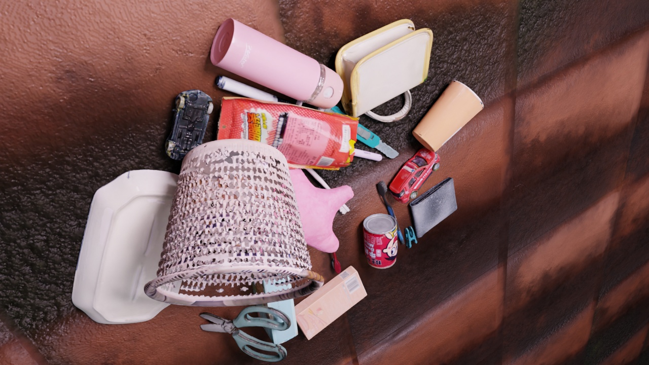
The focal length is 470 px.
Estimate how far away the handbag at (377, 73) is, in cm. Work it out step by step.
Opposite edges: (336, 72), (432, 34)
Physical span across the line of sight ~ 17.5 cm
Span in the image = sqrt((432 - 336)**2 + (72 - 34)**2) = 103 px
Distance = focal length * physical span / span in the image = 470 * 17.5 / 103 = 79.9 cm
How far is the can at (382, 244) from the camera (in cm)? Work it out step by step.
Opposite edges: (378, 213), (382, 268)
Physical span across the line of sight ~ 11.1 cm
Span in the image = sqrt((382 - 378)**2 + (268 - 213)**2) = 55 px
Distance = focal length * physical span / span in the image = 470 * 11.1 / 55 = 94.9 cm
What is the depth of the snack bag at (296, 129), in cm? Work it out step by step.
Opposite edges: (218, 119), (354, 149)
Physical span across the line of sight ~ 20.9 cm
Span in the image = sqrt((354 - 218)**2 + (149 - 119)**2) = 139 px
Distance = focal length * physical span / span in the image = 470 * 20.9 / 139 = 70.7 cm
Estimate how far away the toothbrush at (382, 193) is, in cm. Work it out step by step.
Opposite edges: (380, 181), (401, 244)
Physical span across the line of sight ~ 13.6 cm
Span in the image = sqrt((401 - 380)**2 + (244 - 181)**2) = 66 px
Distance = focal length * physical span / span in the image = 470 * 13.6 / 66 = 96.8 cm
